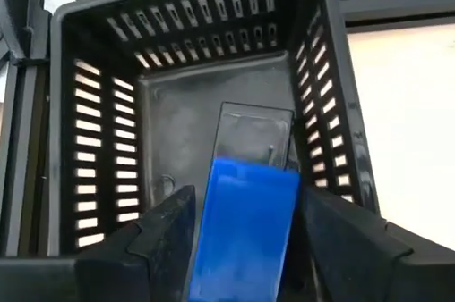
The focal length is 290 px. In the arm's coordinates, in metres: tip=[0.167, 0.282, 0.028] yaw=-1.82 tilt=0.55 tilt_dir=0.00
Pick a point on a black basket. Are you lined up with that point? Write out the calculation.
Black basket: at (102, 141)
Going straight down, the gripper lands at: (247, 194)
Error right in the picture ≈ -0.068 m
Error up in the picture ≈ 0.025 m
Picture right, in the arm's axes = (cos(yaw), sin(yaw)) = (cos(-1.82), sin(-1.82)) = (-0.247, -0.969)
Picture up, in the arm's axes = (-sin(yaw), cos(yaw)) = (0.969, -0.247)
Move = error right · picture right + error up · picture up = -0.068 · (-0.247, -0.969) + 0.025 · (0.969, -0.247) = (0.041, 0.060) m
New position = tip + move = (0.167, 0.282) + (0.041, 0.060) = (0.208, 0.342) m
Distance to move = √(0.041² + 0.060²) = 0.073 m
Lined up (within 0.02 m)? 0.073 ≥ 0.02, so no
